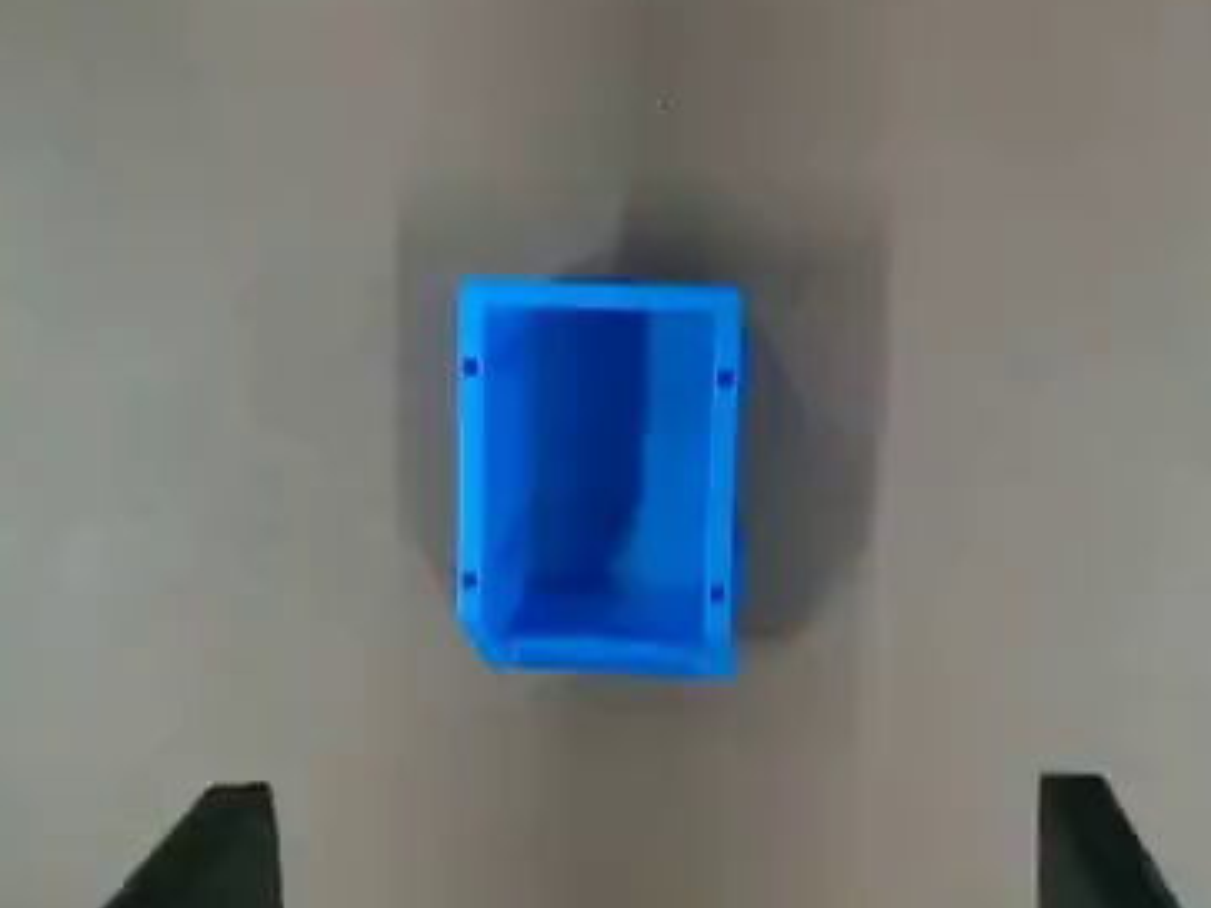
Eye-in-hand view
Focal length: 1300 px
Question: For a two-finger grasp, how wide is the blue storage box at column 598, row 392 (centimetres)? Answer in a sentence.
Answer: The blue storage box at column 598, row 392 measures 11.3 centimetres across.

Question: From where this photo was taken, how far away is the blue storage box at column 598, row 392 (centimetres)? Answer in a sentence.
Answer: The blue storage box at column 598, row 392 has a depth from the camera of 59.1 centimetres.

